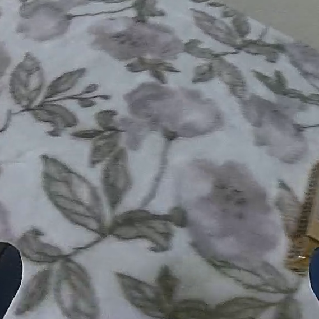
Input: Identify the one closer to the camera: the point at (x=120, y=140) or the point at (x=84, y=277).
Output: point at (x=84, y=277)
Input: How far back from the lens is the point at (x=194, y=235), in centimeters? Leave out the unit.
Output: 19.2
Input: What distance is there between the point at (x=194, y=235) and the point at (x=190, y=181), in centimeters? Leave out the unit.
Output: 3.4
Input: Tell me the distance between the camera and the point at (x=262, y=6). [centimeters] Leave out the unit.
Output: 33.2
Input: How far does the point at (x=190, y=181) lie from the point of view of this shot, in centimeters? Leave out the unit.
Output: 20.9
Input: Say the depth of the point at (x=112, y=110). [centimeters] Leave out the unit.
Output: 22.8
